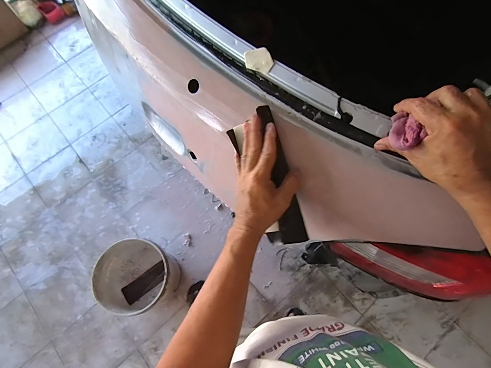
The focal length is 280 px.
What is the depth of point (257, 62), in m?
0.45
